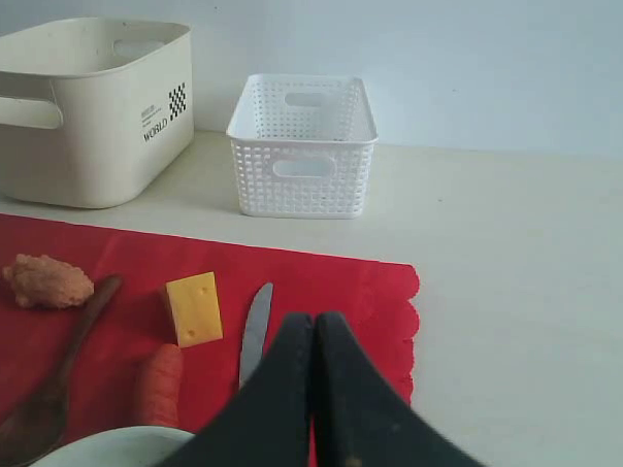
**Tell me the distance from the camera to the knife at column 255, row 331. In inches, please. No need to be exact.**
15 in.

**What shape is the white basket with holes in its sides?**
The white basket is roughly rectangular, with an open top and rounded corners.

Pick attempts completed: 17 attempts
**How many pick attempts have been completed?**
17 pick attempts have been completed.

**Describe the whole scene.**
A pale table holds a red cloth with a yellow block, a grey knife, a brown wooden spoon, a reddish sausage-shaped item and a lumpy brown item on it. Behind the cloth are a cream bin and a white perforated basket. A dark gripper and part of a pale round dish are at the bottom of the view.

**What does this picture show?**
It shows a robot gripper over a table with food-like items and utensils on a red cloth, and two open containers behind them.

